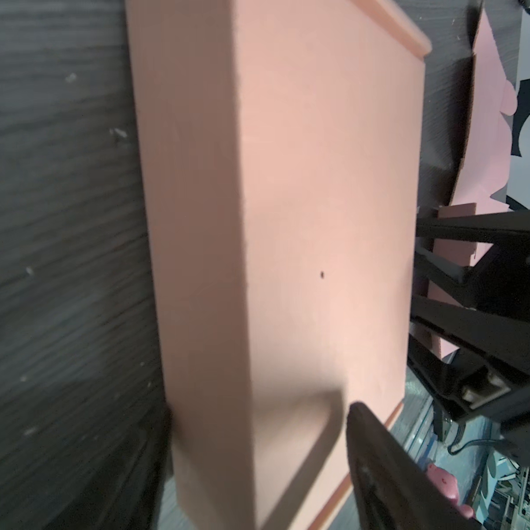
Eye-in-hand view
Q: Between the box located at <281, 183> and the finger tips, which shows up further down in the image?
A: the finger tips
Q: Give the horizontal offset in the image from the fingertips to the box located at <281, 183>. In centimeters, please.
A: right by 0.6
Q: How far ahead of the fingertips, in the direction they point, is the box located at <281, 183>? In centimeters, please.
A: 0.6
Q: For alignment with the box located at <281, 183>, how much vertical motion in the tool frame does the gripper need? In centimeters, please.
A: up by 7.0
